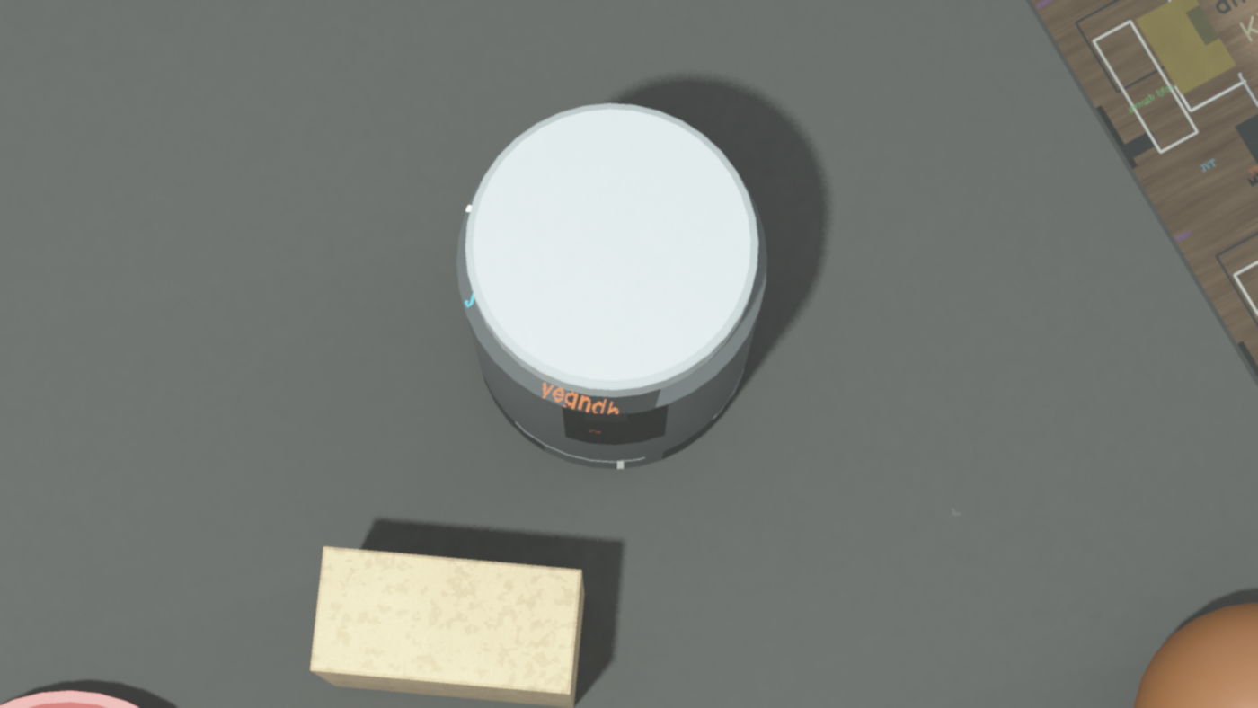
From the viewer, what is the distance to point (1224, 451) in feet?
2.675

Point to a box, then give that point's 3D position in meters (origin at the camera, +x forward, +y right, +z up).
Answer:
(448, 626), at (0.735, -0.047, -0.071)

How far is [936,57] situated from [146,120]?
0.232 metres

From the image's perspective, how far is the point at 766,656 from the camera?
80.4cm

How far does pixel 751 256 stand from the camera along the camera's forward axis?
69.5 centimetres

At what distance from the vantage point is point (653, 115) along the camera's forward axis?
700 mm

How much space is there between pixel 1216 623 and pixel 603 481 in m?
0.177

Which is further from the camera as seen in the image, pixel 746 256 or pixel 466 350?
pixel 466 350

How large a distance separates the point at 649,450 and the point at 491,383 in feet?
0.158

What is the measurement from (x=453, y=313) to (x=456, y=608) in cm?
11.5

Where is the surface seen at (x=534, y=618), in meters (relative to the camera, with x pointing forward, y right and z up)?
(0.736, -0.025, -0.069)

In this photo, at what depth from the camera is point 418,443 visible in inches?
32.07

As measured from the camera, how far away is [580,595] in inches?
29.95

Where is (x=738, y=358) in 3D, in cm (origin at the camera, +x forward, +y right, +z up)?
(73.1, 2.8, -0.1)

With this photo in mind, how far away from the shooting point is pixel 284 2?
2.747 feet

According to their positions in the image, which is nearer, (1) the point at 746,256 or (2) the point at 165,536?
(1) the point at 746,256

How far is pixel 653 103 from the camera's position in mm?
832
